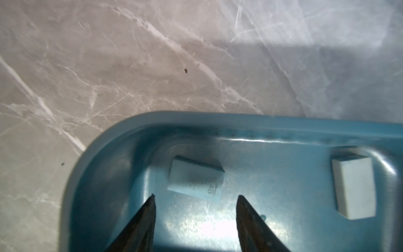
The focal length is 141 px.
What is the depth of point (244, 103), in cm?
12.4
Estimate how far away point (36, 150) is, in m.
0.13
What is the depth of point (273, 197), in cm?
12.2
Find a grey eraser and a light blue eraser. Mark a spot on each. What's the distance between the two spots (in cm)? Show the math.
Grey eraser: pixel (354, 187), depth ≈ 11.2 cm
Light blue eraser: pixel (195, 176), depth ≈ 11.5 cm
Gap across the image ≈ 12.7 cm
Depth gap = 11.5 - 11.2 = 0.3 cm
Straight-line distance = √(gap across the image² + depth gap²) = √(12.7² + 0.3²) = 12.7 cm
